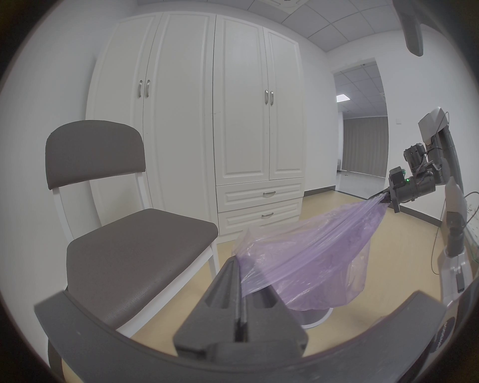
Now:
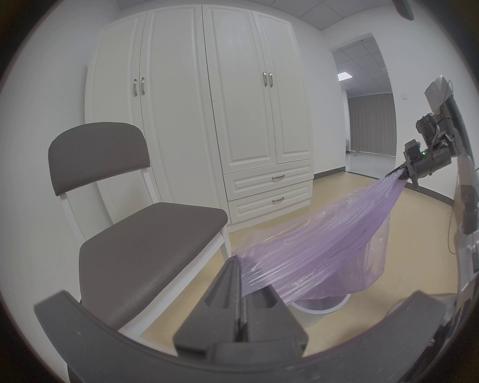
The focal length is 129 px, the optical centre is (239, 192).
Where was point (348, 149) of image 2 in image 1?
[339, 168]
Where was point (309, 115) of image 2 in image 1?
[304, 135]
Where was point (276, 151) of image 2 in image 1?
[270, 168]
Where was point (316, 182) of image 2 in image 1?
[306, 200]
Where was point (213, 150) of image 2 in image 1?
[208, 161]
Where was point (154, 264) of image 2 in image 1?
[145, 273]
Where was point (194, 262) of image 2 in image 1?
[183, 273]
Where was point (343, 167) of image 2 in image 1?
[333, 186]
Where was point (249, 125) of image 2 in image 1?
[246, 140]
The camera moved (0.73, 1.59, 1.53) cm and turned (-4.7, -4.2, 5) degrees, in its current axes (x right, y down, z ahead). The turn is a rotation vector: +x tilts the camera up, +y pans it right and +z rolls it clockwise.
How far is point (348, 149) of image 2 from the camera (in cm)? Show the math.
Match in image 1: (339, 168)
Lens distortion: too large to triangulate
Depth ≈ 454.0 cm
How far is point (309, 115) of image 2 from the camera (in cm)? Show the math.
Match in image 1: (304, 135)
Lens distortion: too large to triangulate
Depth ≈ 87.5 cm
